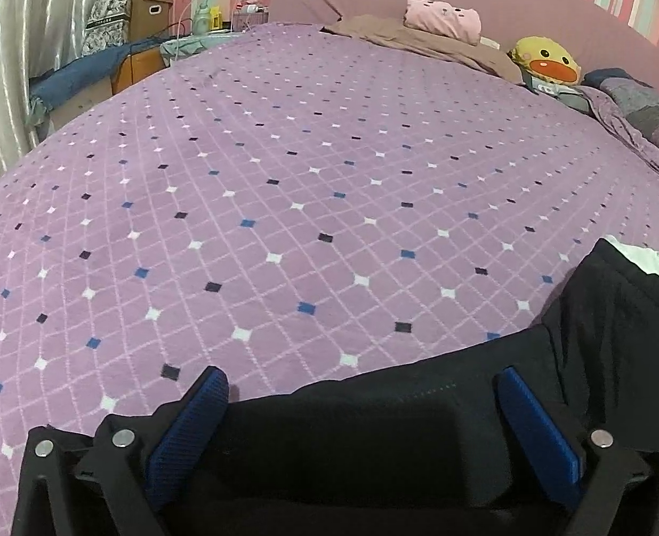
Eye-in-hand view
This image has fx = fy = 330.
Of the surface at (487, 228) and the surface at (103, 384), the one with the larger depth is the surface at (487, 228).
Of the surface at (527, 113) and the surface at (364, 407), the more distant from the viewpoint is the surface at (527, 113).
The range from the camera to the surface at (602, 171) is 386 millimeters.
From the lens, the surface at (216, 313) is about 146 millimeters away.
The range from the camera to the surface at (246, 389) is 122 millimeters.
